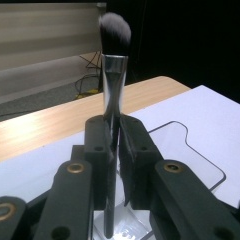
the upright makeup brush at (113, 75) z distance from camera: 3.4 inches
closer: the point at (87, 172) or the point at (135, 67): the point at (87, 172)
the point at (219, 138) → the upright makeup brush at (113, 75) length: 13.1 inches
depth order the point at (130, 13) vs the point at (78, 194) - farther: the point at (130, 13)
the point at (219, 138) z distance from camera: 14.7 inches
depth reading for the point at (38, 79): 65.8 inches
